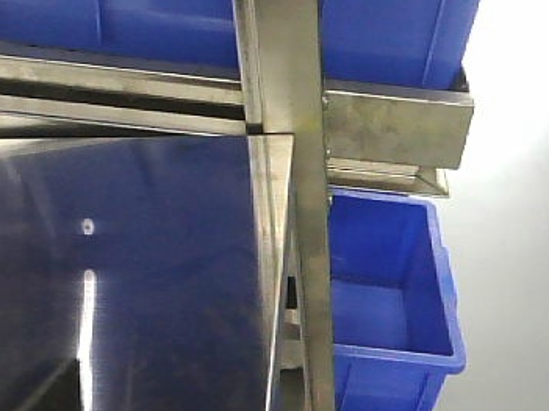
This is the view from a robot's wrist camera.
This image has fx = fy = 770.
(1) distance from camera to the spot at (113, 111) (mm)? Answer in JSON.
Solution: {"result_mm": 681}
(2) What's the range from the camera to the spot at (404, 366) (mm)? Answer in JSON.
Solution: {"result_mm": 975}
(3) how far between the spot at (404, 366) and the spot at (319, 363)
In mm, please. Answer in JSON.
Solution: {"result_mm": 205}
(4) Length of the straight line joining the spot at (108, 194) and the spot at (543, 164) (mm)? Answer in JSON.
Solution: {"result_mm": 1755}
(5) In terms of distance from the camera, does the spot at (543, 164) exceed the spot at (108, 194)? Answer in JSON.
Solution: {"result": true}
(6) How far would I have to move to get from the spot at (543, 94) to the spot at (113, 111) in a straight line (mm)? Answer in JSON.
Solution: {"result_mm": 2026}
